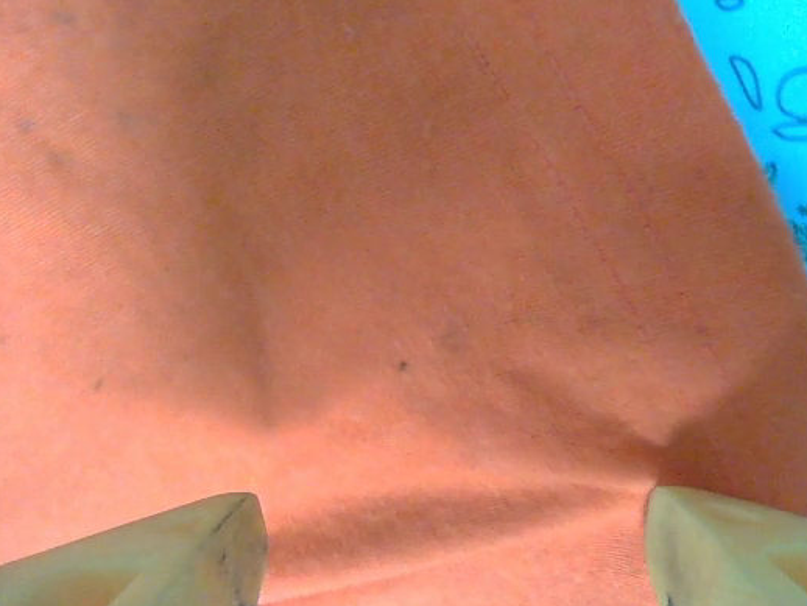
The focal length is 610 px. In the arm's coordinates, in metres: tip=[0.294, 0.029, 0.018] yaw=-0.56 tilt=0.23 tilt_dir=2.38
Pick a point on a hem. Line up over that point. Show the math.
Hem: at (678, 225)
Spot straight below the gripper: (468, 474)
Gap right in the picture: about 0.028 m
Gap up in the picture: about 0.045 m
Picture right, in the arm's axes = (cos(yaw), sin(yaw)) = (cos(-0.56), sin(-0.56)) = (0.847, -0.531)
Picture up, in the arm's axes = (-sin(yaw), cos(yaw)) = (0.531, 0.847)
Move = gap right * picture right + gap up * picture up = 0.028 * (0.847, -0.531) + 0.045 * (0.531, 0.847) = (0.048, 0.023) m
New position = tip + move = (0.294, 0.029) + (0.048, 0.023) = (0.342, 0.052) m
Length of the move = sqrt(0.048^2 + 0.023^2) = 0.053 m
Lined up before moving (within 0.02 m)? 0.053 >= 0.02, so no
